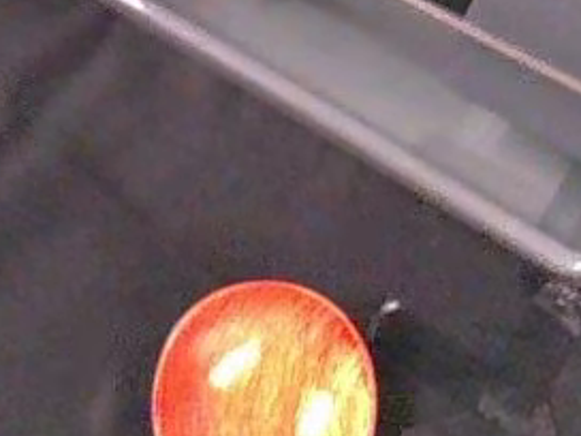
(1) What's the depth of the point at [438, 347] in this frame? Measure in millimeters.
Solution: Looks like 283mm.
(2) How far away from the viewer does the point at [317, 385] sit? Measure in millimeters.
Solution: It's roughly 249mm from the lens.
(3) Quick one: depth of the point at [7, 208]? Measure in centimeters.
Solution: Approximately 28.4cm.
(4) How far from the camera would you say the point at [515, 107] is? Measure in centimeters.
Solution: 26.5cm.
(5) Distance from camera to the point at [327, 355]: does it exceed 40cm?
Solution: No.
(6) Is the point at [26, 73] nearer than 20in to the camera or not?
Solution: Yes.
